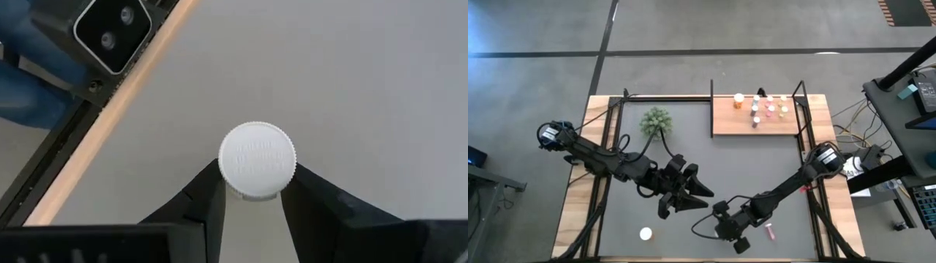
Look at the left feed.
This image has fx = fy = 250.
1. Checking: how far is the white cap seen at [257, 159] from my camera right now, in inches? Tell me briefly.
The range from the camera to the white cap seen at [257, 159] is 3 in.
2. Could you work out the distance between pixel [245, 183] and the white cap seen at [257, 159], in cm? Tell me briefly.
A string stretched from pixel [245, 183] to the white cap seen at [257, 159] would measure 1 cm.
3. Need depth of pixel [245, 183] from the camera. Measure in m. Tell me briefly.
The estimated depth of pixel [245, 183] from the camera is 0.08 m.
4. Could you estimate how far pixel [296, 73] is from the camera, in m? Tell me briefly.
The range from the camera to pixel [296, 73] is 0.16 m.
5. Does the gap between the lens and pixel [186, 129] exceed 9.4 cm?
Yes
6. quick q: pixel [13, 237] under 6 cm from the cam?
Yes
